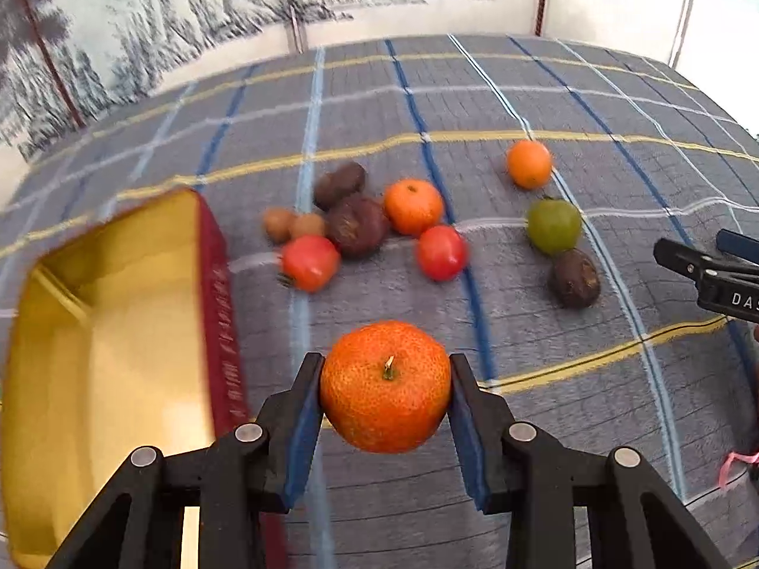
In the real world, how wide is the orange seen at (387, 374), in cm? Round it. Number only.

4

